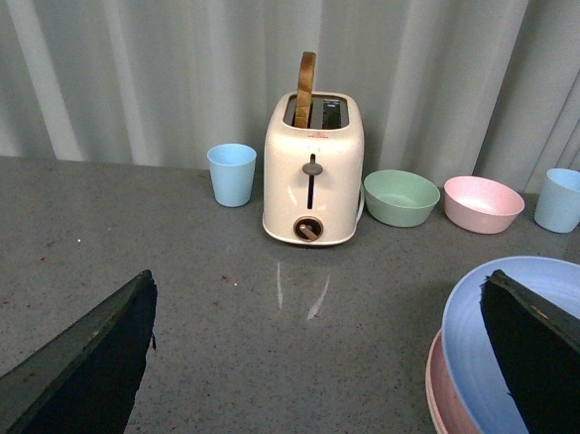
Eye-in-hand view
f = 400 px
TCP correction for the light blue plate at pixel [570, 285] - Right 10.9 inches, down 7.8 inches.
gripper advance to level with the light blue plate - 8.6 inches.
